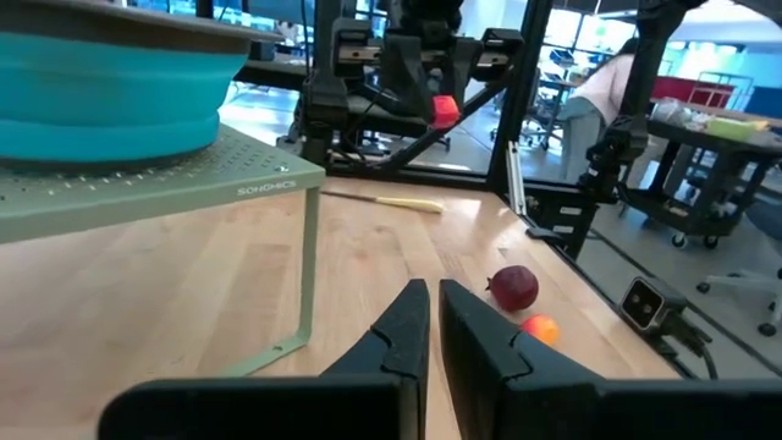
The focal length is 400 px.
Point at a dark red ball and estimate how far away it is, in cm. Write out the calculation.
Position in the image: (511, 286)
Edge pixels: (499, 270), (530, 306)
Apparent size = √((530 − 499)² + (306 − 270)²) = 48 px
Real size ≈ 4.8 cm
Depth = focal length × real size / apparent size = 400 × 4.8 / 48 = 40.0 cm
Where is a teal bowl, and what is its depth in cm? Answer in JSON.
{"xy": [117, 73], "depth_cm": 17.1}
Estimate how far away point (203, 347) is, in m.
0.312
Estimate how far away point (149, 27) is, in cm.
16.2
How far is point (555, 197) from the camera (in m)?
0.840
